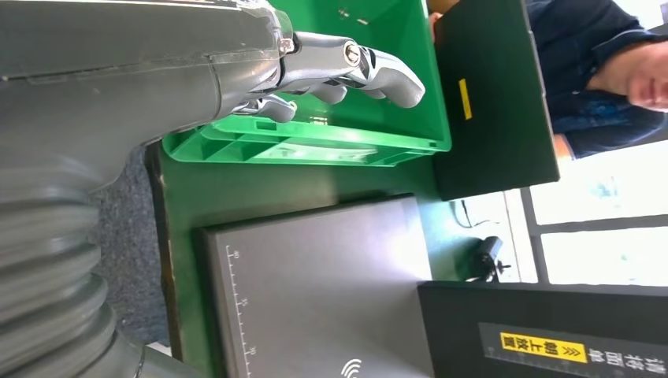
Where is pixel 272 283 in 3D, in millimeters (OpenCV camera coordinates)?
(-59, 94, 327)

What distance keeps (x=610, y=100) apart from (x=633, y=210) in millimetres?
2248

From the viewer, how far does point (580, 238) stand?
8.503 feet

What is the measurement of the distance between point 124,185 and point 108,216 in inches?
3.54

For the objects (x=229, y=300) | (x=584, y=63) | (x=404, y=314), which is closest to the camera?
(x=229, y=300)

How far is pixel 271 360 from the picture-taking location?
31.0 cm

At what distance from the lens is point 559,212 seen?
2.673 metres

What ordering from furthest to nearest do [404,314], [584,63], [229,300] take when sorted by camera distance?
[584,63]
[404,314]
[229,300]

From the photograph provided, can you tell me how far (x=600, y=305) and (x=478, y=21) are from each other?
0.435 metres

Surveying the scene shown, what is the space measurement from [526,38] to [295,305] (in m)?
0.468

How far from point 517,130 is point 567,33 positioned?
0.547 m

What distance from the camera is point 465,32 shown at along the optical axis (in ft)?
1.841

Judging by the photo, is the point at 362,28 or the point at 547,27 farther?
the point at 547,27

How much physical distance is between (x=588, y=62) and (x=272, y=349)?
0.937 metres

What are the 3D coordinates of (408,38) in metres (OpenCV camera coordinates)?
(0.124, -0.247, 0.567)

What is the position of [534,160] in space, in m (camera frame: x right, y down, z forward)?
(0.274, -0.036, 0.462)

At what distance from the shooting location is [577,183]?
8.586 ft

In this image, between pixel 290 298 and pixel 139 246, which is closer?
pixel 290 298

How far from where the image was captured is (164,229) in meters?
0.309

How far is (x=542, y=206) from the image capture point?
9.005 feet

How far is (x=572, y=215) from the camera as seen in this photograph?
2.623 m

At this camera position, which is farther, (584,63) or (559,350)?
(584,63)

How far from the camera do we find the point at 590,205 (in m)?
2.560
